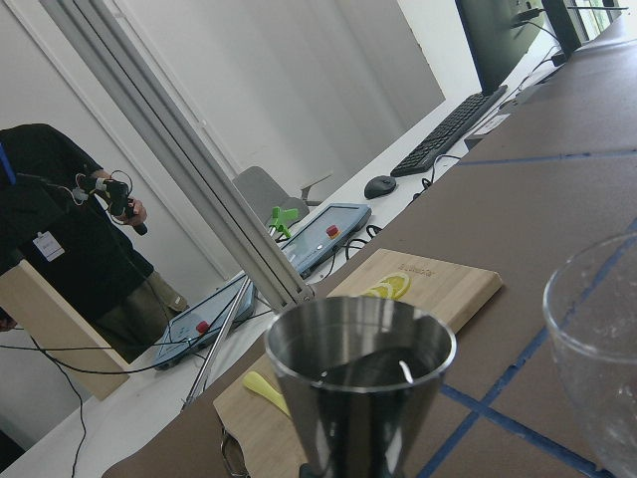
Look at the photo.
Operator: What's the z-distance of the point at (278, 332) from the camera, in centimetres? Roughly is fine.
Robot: 19 cm
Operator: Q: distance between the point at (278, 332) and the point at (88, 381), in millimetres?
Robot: 1178 mm
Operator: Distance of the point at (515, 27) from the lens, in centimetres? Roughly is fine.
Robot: 105 cm
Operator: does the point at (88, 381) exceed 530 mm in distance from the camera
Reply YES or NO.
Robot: YES
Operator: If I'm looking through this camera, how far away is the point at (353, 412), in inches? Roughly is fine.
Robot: 6 in
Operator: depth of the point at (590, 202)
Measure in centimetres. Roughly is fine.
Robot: 54 cm
